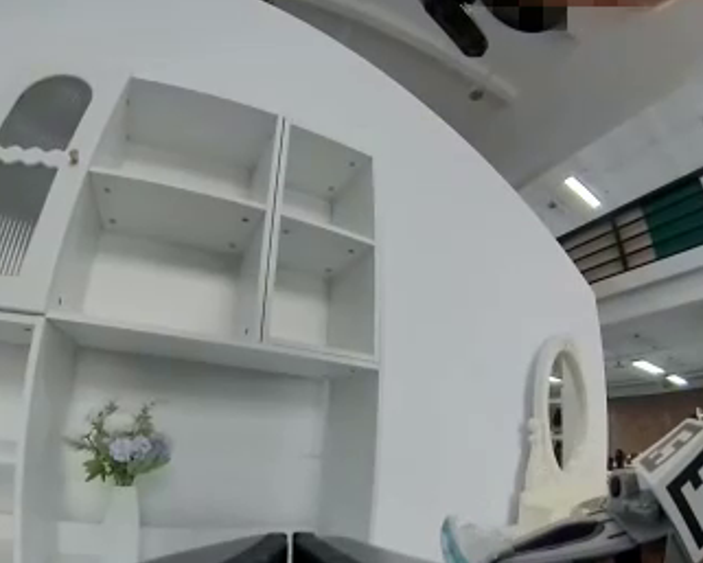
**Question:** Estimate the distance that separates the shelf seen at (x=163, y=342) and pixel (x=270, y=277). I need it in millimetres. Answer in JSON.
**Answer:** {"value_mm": 263}

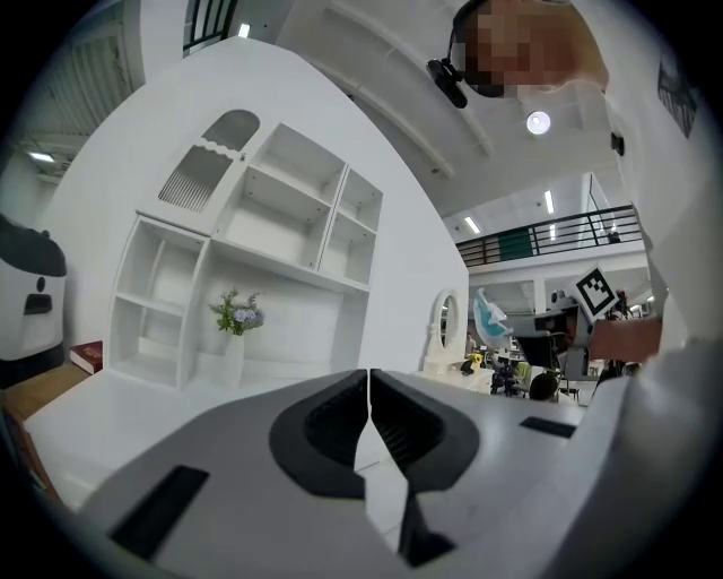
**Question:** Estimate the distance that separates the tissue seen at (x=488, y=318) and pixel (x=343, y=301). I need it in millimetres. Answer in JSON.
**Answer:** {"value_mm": 852}

